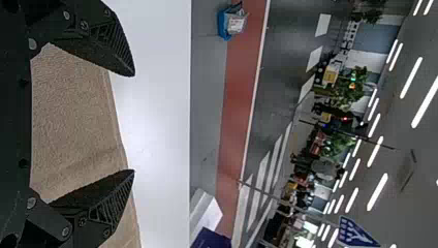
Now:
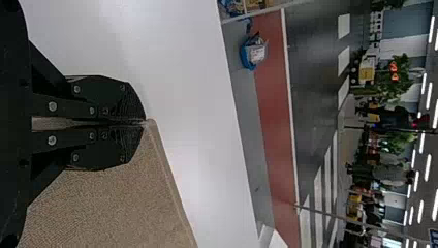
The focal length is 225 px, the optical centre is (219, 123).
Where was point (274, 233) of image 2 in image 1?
[212, 200]
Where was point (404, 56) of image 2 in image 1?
[364, 69]
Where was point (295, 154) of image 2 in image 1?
[249, 134]
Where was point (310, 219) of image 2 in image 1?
[249, 195]
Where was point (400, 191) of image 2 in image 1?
[328, 185]
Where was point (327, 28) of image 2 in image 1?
[307, 22]
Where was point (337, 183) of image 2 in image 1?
[280, 169]
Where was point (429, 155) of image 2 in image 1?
[358, 159]
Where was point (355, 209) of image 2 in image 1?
[290, 194]
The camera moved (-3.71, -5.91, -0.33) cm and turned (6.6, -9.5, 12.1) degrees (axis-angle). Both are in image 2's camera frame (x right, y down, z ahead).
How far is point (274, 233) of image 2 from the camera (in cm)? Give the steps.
In image 1: (212, 200)
Lens distortion: small
Corrected for the turn = (212, 200) rotated by (-6.6, 9.5, -12.1) degrees = (270, 227)
Parallax in y = 227 - 233 = -6 px, too small to triangulate
Estimated depth ≈ 223.1 cm
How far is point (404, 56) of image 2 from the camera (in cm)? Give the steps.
In image 1: (364, 69)
Lens distortion: small
Corrected for the turn = (364, 69) rotated by (-6.6, 9.5, -12.1) degrees = (404, 55)
Parallax in y = 55 - 56 = -1 px, too small to triangulate
Estimated depth ≈ 798.8 cm
